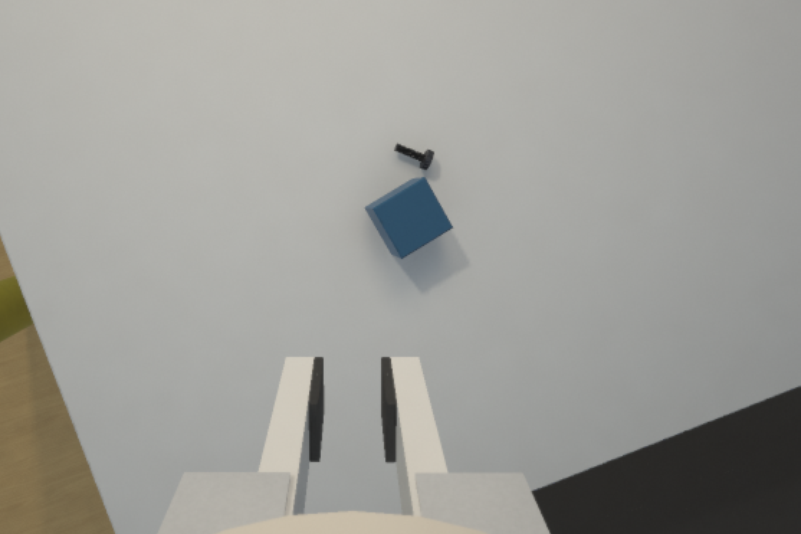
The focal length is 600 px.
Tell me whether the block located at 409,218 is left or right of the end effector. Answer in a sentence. To grasp the block located at 409,218, the jaws have to slide right.
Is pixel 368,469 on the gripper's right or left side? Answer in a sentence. Pixel 368,469 lies to the gripper's right.
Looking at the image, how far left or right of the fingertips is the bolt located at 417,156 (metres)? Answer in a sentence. The side offset from the fingertips to the bolt located at 417,156 works out to 0.046 m to the right.
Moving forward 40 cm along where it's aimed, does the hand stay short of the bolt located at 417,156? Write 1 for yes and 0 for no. 0
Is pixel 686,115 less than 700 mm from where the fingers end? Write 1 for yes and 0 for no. 1
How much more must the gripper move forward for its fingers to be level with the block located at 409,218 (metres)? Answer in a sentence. Looking down the gripper's axis, the fingertips are behind the block located at 409,218 by 0.262 m.
